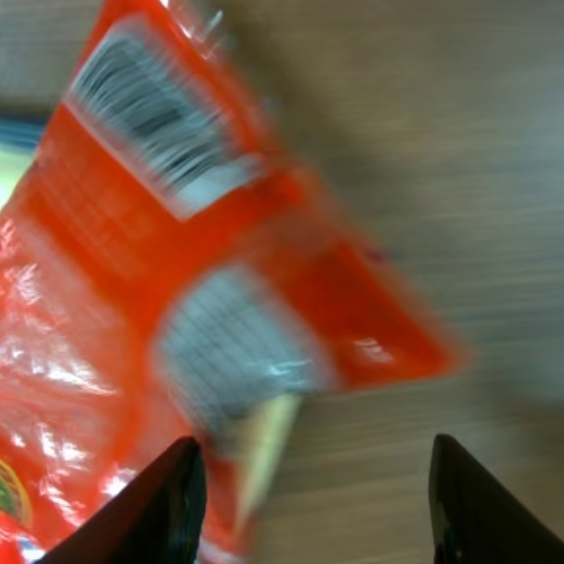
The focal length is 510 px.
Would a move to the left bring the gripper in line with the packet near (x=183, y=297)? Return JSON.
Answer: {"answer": true}
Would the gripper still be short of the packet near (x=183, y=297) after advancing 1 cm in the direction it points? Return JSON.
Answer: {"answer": true}
